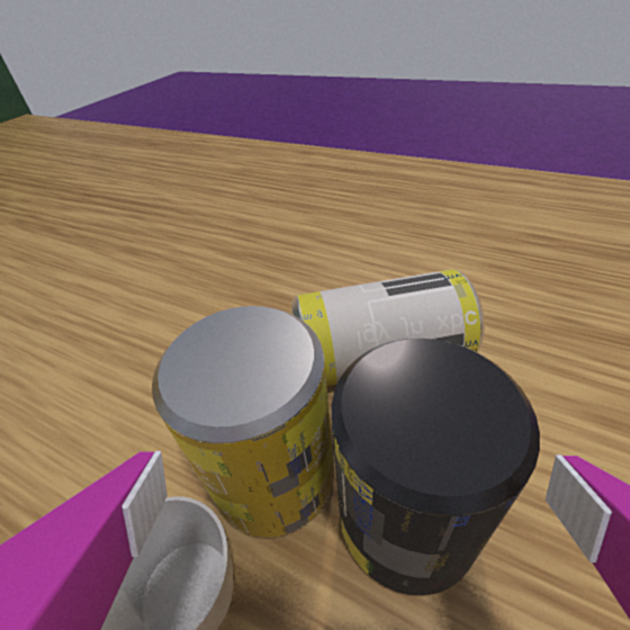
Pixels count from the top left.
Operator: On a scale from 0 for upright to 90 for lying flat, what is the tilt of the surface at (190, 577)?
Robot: 90 degrees
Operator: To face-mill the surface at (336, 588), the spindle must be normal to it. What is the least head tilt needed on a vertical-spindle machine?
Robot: 0 degrees
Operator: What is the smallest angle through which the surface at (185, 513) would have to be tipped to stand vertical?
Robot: 8 degrees
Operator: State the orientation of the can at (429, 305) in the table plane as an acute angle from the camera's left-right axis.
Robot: 9 degrees
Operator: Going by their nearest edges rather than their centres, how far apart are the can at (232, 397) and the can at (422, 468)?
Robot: 7 mm
